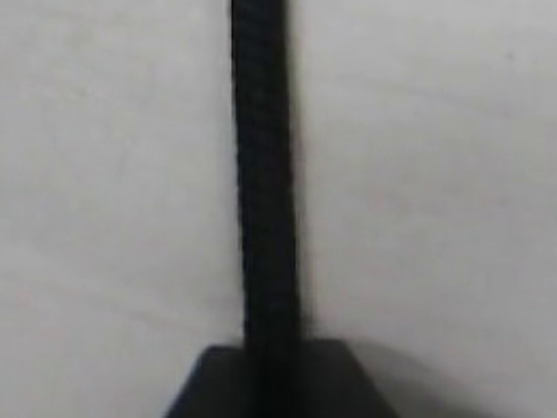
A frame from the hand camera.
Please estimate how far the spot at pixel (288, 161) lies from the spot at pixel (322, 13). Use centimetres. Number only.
1.8
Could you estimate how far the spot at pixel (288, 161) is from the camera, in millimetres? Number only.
119
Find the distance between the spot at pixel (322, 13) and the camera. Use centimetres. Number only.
12.0
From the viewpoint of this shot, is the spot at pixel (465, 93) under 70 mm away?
no
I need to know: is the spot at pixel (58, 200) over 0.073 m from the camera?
yes
